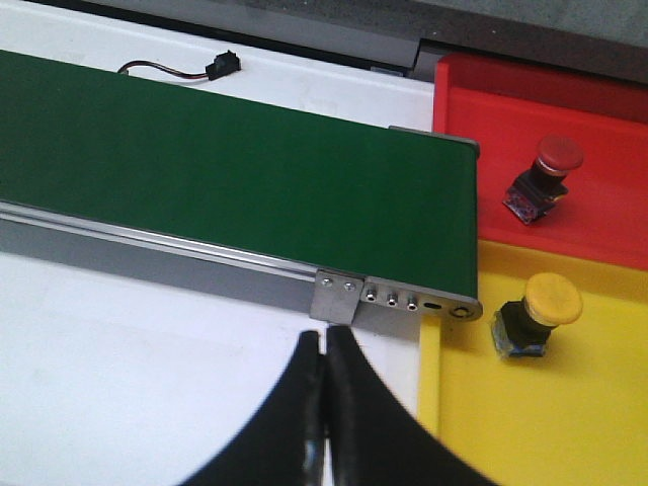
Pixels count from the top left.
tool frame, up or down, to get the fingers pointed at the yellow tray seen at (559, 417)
In the gripper's own frame, pointing straight at the yellow tray seen at (559, 417) requires the gripper to move down.
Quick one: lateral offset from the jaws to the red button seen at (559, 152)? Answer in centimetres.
Estimate: 18.9 centimetres to the right.
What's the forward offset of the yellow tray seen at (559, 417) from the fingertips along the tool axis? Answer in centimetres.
Approximately 19.2 centimetres.
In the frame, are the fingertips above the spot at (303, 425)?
Yes.
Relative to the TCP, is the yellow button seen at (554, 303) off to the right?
Yes
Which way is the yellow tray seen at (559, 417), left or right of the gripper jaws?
Easy: right.
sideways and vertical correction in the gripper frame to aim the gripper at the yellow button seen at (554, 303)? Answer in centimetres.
Go 14.8 centimetres to the right and 8.8 centimetres down.
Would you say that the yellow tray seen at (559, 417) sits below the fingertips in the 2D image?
Yes.
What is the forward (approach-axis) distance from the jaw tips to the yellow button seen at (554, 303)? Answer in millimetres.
Around 194 millimetres forward.
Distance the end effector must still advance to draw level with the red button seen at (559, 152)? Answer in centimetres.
31.0 centimetres in the pointing direction.
